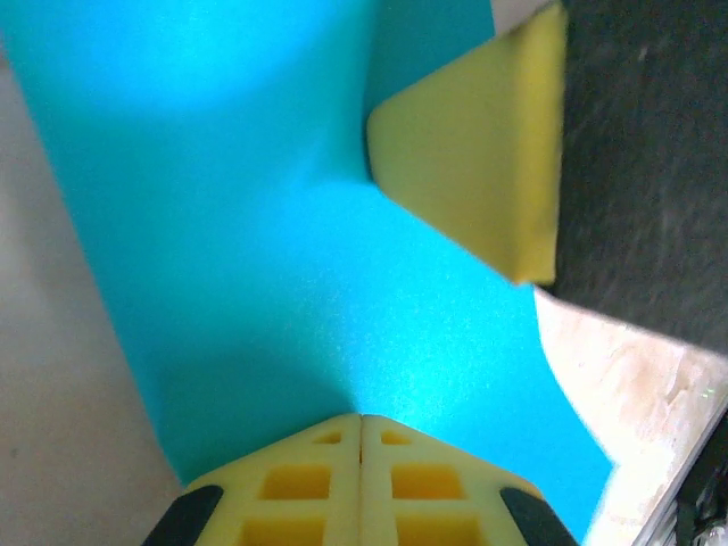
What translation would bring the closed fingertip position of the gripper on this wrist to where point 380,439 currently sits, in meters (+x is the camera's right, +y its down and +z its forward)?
(0.004, -0.005, -0.013)

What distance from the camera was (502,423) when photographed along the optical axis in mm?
128

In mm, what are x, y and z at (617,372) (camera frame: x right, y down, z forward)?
(104, 38, 177)

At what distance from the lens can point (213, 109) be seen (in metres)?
0.064

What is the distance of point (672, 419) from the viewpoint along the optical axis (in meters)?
0.235

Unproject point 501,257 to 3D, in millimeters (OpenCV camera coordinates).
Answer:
(20, -3, 63)

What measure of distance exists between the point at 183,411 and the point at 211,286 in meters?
0.021

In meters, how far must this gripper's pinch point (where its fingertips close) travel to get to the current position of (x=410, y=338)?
0.024

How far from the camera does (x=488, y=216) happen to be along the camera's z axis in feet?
0.204

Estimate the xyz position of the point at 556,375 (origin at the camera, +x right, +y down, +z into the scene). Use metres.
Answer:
(0.066, 0.033, 0.146)

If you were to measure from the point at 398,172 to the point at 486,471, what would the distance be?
0.051m

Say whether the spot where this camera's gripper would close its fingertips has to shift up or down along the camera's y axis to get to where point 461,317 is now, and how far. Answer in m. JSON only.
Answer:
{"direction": "up", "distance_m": 0.024}

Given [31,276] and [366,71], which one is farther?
[366,71]

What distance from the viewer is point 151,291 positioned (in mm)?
64

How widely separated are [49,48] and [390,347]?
0.074 meters

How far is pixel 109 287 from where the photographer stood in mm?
61

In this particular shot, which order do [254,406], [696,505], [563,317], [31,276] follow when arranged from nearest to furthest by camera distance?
1. [31,276]
2. [254,406]
3. [563,317]
4. [696,505]

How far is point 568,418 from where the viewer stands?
0.511 feet

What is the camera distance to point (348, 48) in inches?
2.95

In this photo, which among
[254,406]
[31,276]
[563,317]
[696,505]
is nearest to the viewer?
[31,276]

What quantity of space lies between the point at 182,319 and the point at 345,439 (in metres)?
0.036

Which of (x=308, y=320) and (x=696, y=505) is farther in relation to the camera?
(x=696, y=505)

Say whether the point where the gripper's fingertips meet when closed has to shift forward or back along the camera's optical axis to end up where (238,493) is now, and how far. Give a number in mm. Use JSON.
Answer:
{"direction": "back", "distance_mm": 30}

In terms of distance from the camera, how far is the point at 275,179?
0.235 ft

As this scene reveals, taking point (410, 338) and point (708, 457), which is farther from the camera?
point (708, 457)

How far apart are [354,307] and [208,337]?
0.092 feet
